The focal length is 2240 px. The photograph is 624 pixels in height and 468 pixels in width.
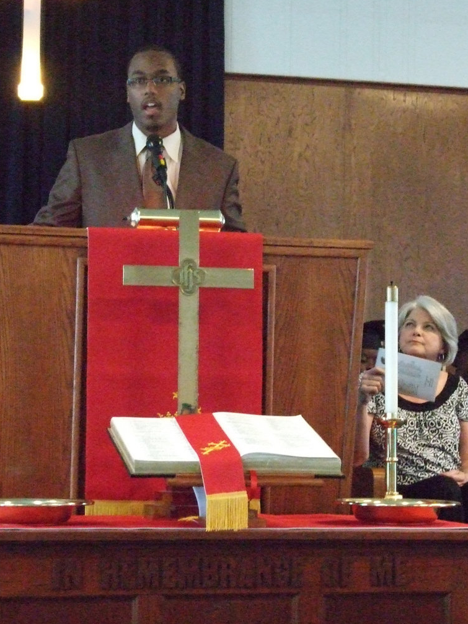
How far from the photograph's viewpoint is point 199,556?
433 centimetres

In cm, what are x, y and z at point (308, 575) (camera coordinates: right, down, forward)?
(15, 52, 440)

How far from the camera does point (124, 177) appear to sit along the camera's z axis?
7286 mm

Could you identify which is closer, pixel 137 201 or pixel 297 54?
pixel 137 201

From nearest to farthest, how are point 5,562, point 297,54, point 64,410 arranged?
point 5,562, point 64,410, point 297,54

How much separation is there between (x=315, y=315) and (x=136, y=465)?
130cm

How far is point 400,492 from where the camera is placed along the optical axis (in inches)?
317

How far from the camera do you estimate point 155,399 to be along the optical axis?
5.25 m

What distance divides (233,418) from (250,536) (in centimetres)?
47

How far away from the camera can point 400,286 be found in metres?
13.0

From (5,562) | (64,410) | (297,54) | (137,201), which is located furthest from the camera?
(297,54)

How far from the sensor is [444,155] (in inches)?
523

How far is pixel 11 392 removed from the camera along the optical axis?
514 centimetres

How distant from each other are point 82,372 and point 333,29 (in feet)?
25.9

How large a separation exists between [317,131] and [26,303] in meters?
7.97

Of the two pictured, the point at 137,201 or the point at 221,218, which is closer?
the point at 221,218

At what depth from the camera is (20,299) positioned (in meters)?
5.19

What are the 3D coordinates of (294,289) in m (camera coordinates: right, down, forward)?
(0.15, -0.06, 5.48)

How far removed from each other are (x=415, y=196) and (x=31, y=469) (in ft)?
27.2

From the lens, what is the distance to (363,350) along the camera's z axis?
10.5 m

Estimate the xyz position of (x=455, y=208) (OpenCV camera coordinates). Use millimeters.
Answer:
(1311, -611, 13268)

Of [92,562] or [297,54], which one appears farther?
[297,54]

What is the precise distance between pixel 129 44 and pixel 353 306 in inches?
280
